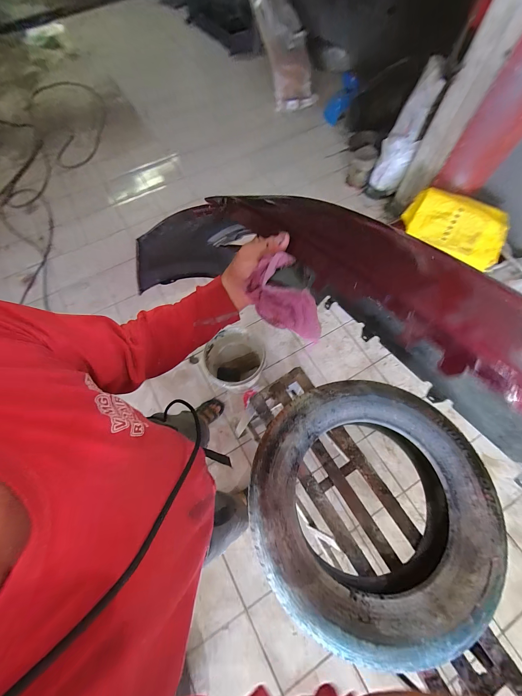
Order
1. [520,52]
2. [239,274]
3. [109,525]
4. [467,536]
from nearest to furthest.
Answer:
[109,525], [239,274], [467,536], [520,52]

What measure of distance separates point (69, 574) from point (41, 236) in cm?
236.6

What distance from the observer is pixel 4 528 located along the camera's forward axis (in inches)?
6.13

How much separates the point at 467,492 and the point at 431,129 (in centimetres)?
188.1

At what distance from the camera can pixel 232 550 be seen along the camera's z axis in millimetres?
1168

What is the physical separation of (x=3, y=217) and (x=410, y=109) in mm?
2721

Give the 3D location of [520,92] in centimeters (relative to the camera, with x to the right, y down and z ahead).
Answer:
(114.1, -112.5, 114.6)

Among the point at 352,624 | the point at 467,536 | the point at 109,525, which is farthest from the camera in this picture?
the point at 467,536

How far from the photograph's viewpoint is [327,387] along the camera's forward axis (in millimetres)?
682

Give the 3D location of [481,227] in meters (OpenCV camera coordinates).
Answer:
(1.173, -0.643, 1.384)

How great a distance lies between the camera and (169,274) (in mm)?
886

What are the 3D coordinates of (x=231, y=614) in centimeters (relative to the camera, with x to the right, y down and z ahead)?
(-12.4, 112.5, 110.1)

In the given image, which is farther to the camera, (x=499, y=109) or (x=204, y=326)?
(x=499, y=109)

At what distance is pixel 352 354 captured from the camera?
1531 mm

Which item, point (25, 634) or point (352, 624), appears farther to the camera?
point (352, 624)

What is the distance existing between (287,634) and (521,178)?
7.896 feet

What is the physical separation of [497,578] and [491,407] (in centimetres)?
34.1

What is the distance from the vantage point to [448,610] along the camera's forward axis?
0.498m

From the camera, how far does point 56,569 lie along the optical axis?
0.170 m

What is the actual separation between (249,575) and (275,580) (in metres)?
0.843

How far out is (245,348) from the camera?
1.426 meters

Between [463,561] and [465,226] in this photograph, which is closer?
[463,561]

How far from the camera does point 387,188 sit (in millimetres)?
1840
